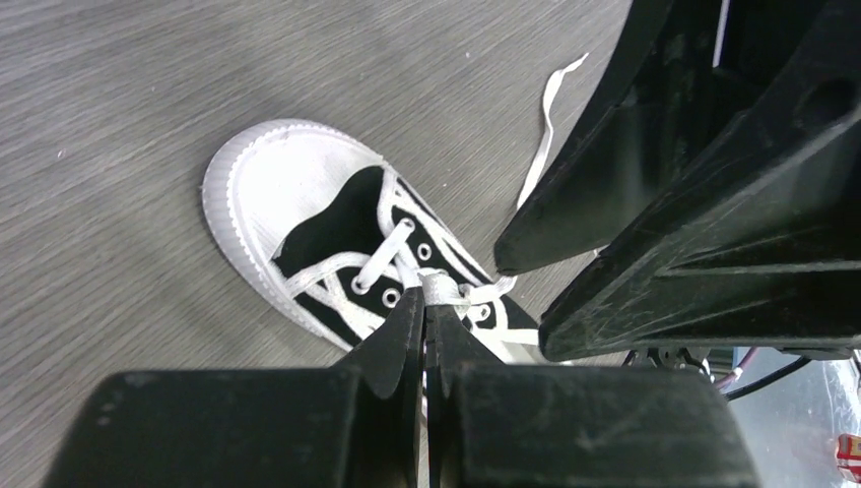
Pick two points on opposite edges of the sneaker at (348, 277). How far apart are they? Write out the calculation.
True span ≈ 8.8 cm
Opposite edges: (302, 327), (422, 199)
Apparent span = √((422 - 302)² + (327 - 199)²) = 175 px
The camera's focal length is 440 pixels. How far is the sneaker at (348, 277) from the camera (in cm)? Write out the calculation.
Depth = focal length × true span / apparent span = 440 × 8.8 / 175 = 22.1 cm
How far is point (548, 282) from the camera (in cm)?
34.5
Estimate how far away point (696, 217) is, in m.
0.094
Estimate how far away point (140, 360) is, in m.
0.191
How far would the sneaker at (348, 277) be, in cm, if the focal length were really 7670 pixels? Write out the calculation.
Depth = focal length × true span / apparent span = 7670 × 8.8 / 175 = 385.7 cm
